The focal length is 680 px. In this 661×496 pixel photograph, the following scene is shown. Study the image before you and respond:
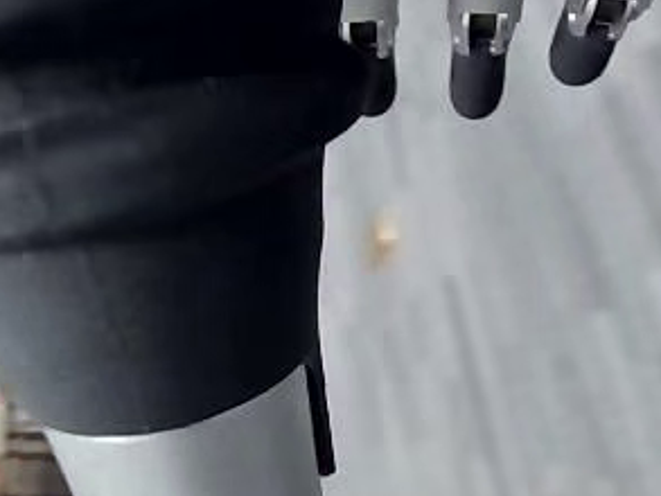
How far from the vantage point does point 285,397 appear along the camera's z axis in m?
0.07

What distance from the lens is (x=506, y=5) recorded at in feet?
0.51

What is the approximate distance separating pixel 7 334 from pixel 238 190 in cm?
2.4

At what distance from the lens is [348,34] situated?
0.14 meters

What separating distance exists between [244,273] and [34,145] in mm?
19

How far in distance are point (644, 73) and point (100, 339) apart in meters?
0.93

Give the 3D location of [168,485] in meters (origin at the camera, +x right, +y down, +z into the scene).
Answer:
(-0.016, 0.023, 0.066)

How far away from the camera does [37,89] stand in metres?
0.05

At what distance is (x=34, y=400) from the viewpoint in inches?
2.52

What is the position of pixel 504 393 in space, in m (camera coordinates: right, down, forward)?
(0.274, 0.228, 1.048)

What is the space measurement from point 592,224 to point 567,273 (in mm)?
80

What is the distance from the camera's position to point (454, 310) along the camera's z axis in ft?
3.92

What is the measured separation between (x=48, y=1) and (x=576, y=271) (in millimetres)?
958

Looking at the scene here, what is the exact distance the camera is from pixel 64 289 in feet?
0.18

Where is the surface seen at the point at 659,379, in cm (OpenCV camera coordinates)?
(39.4, 15.7, 78.8)

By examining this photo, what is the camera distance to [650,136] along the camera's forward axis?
2.741 ft

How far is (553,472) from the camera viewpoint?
0.94 metres
